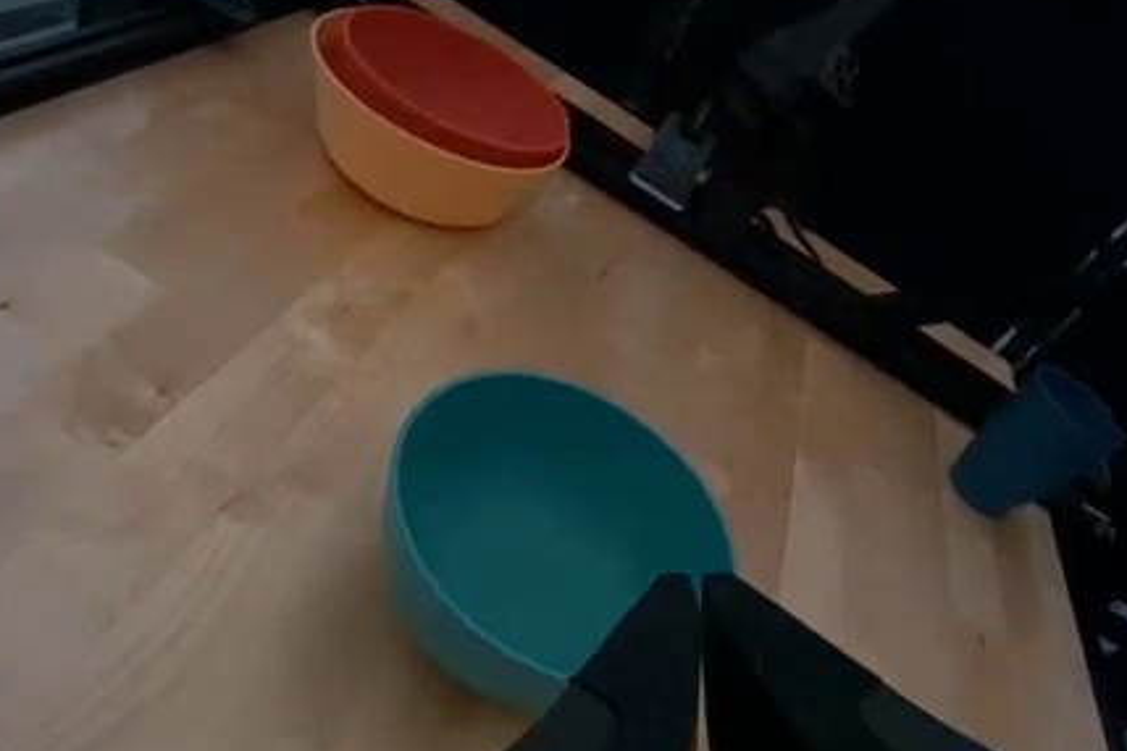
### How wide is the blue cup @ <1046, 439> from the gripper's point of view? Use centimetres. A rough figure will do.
7 cm

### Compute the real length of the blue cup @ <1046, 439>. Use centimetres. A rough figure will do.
12 cm

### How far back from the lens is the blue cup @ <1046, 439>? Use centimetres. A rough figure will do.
60 cm

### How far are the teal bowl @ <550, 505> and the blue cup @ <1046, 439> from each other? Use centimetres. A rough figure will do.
40 cm

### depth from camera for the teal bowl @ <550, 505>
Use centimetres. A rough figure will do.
39 cm

